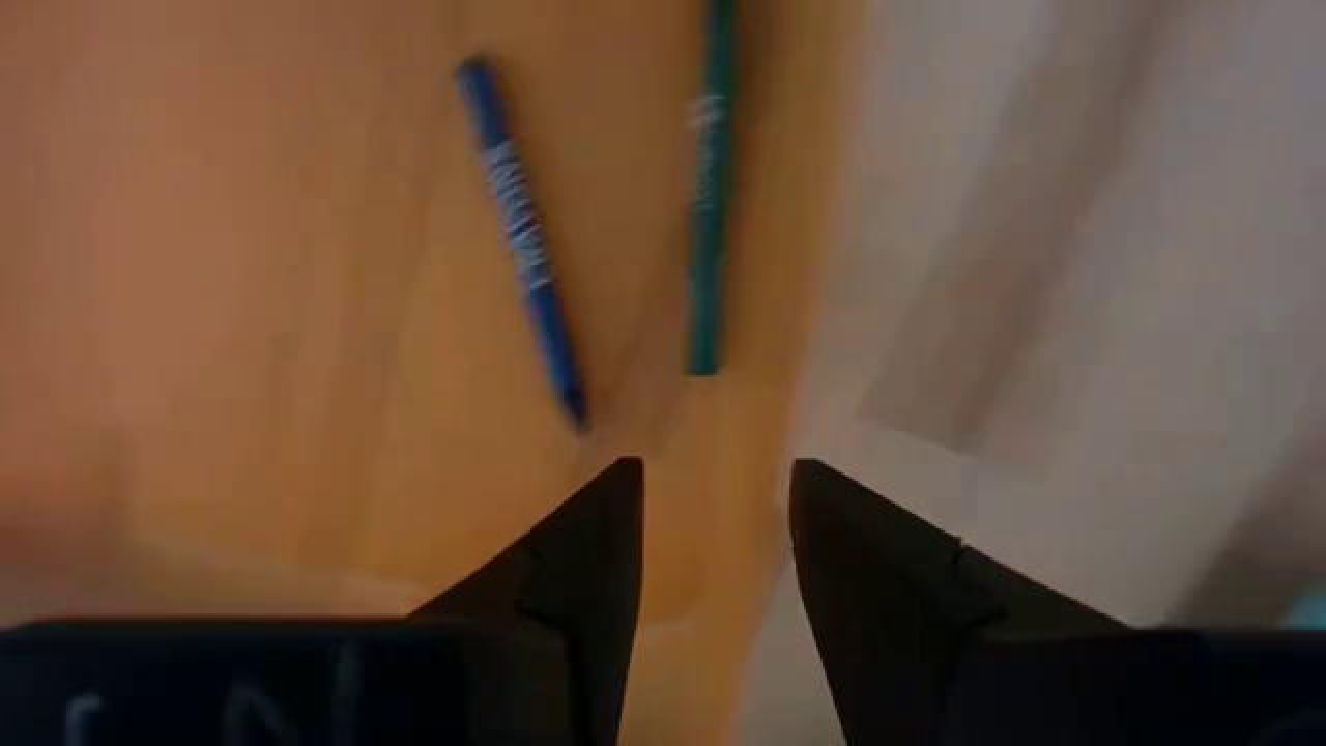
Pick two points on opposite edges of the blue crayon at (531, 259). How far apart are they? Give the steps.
Actual size: about 8.8 cm
Edge pixels: (468, 59), (585, 430)
Apparent size = sqrt((585 - 468)^2 + (430 - 59)^2) = 389 px
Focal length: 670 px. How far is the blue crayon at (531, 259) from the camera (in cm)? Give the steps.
Depth = focal length * actual size / apparent size = 670 * 8.8 / 389 = 15.2 cm
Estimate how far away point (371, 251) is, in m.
0.161
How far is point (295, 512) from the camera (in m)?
0.186
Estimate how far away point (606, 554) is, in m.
0.073
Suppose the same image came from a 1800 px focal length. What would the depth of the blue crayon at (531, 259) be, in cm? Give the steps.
Depth = focal length * actual size / apparent size = 1800 * 8.8 / 389 = 40.7 cm
